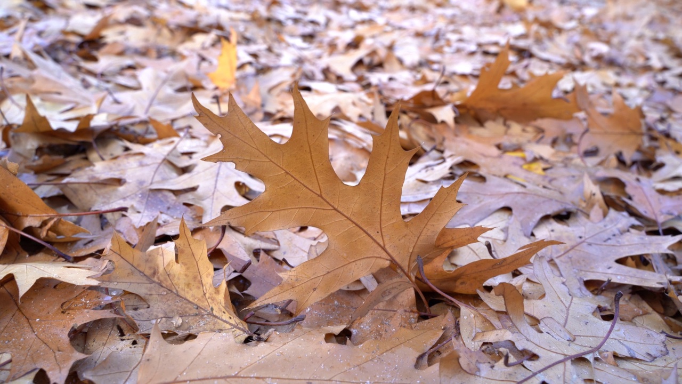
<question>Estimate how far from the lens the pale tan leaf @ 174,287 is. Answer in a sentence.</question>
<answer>I'd say 22.3 centimetres.</answer>
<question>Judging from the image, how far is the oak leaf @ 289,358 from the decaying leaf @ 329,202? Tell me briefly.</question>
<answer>~7.0 centimetres</answer>
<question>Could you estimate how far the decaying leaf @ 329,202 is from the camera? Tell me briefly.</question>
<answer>About 21.4 centimetres.</answer>
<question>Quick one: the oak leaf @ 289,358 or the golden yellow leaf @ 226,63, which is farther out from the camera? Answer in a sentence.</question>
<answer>I'd go with the golden yellow leaf.</answer>
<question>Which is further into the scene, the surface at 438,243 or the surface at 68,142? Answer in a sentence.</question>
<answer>The surface at 68,142 is deeper.</answer>
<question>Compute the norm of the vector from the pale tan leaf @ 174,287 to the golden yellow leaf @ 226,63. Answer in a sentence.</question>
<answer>They're about 27.2 centimetres apart.</answer>
